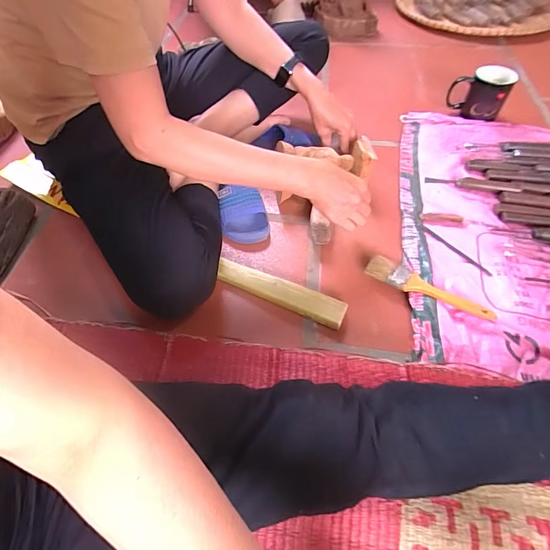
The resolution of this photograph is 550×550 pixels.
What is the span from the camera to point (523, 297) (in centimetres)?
59.4

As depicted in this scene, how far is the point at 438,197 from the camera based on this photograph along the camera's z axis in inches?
28.63

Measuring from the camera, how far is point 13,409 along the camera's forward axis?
7.56 inches

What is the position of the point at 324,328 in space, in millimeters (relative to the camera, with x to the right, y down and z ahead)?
(70, 77, 573)

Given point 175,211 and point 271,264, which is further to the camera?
point 271,264

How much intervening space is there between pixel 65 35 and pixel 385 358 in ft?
1.918

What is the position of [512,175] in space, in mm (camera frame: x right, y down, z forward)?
(442, -190, 755)

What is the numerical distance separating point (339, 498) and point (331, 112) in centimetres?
60.8

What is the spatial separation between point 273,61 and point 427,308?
0.508 m

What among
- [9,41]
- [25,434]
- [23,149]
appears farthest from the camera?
[23,149]

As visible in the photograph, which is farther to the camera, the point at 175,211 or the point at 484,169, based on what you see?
the point at 484,169

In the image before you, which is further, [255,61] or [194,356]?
[255,61]

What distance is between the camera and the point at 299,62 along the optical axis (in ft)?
2.259

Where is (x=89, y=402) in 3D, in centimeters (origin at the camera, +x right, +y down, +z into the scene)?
(-11.4, 7.8, 22.6)

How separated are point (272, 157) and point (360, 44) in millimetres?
821

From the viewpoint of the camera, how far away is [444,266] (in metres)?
0.632

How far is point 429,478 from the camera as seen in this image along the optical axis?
402mm

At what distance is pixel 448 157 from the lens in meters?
0.797

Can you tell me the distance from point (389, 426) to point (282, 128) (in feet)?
1.951

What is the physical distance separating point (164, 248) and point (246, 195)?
0.680 feet

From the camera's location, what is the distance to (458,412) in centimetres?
42.2

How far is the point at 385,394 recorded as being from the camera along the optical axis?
0.430m

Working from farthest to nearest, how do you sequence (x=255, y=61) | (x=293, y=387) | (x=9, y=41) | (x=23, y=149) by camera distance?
1. (x=23, y=149)
2. (x=255, y=61)
3. (x=9, y=41)
4. (x=293, y=387)
